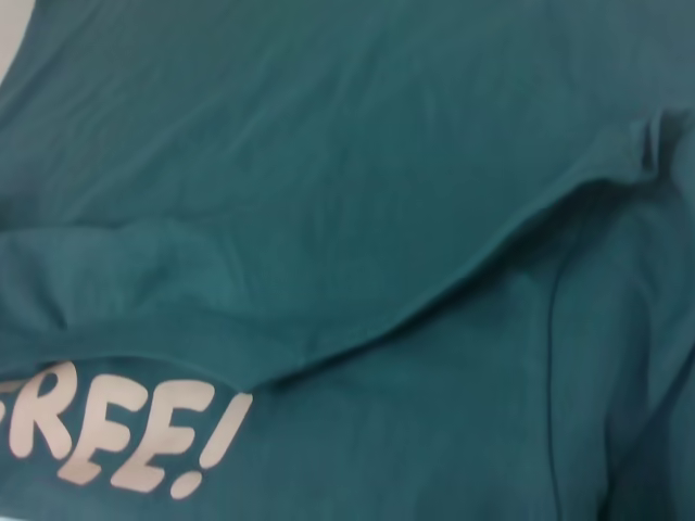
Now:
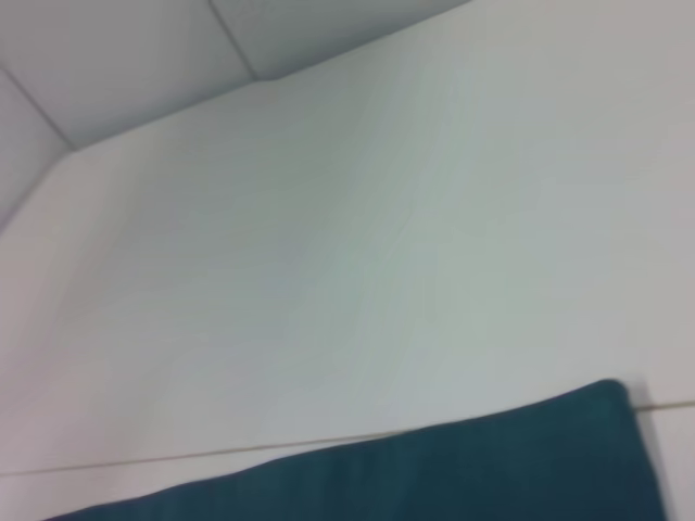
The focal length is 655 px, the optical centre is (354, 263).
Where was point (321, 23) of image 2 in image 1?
out of view
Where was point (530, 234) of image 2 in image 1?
out of view
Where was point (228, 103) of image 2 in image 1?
out of view
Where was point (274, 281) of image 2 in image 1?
out of view
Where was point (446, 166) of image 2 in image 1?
out of view
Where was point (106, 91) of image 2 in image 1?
out of view
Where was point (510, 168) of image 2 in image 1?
out of view
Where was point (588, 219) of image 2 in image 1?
out of view
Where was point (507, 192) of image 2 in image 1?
out of view
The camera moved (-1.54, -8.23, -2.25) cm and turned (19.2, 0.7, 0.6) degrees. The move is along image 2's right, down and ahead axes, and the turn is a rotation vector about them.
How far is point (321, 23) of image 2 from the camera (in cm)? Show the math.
Same point in image 1: out of view, so can't triangulate
Estimated depth ≈ 81.8 cm
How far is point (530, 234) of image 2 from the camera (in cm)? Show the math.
Same point in image 1: out of view, so can't triangulate
Estimated depth ≈ 45.7 cm
